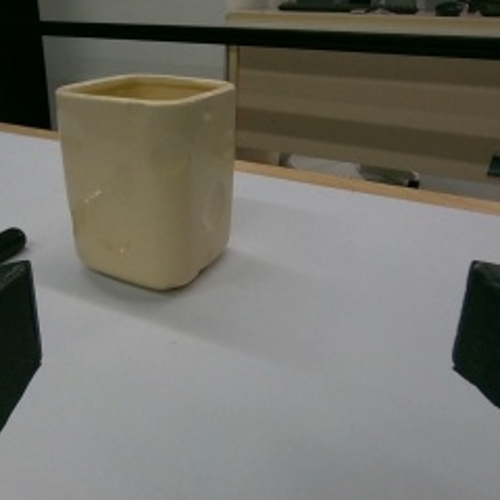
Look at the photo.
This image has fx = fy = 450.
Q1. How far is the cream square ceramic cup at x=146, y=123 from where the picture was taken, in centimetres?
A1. 21.2 centimetres

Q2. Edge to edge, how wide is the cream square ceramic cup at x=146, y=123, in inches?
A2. 3.7 inches

